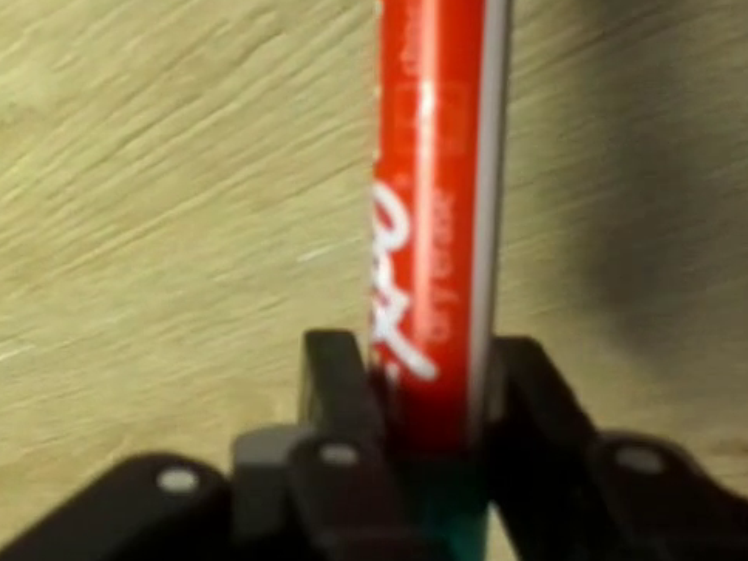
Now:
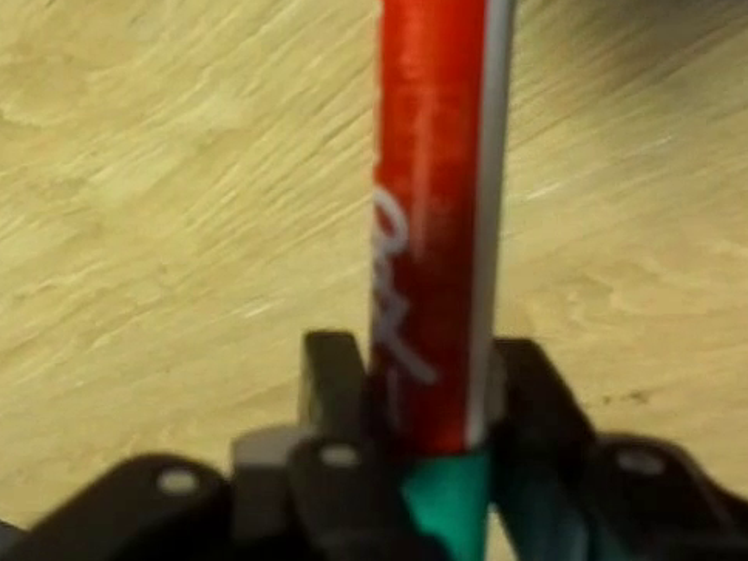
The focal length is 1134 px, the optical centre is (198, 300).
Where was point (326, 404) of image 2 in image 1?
on the gripper
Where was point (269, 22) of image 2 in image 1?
out of view
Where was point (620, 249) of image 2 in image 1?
hidden
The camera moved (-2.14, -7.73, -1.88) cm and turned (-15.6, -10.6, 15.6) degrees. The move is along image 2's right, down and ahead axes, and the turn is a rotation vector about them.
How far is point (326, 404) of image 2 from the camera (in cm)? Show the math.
Same point in image 1: it moves with the camera, so can't triangulate
Estimated depth ≈ 14.8 cm
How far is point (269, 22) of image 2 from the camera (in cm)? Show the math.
Same point in image 1: out of view, so can't triangulate
Estimated depth ≈ 26.0 cm
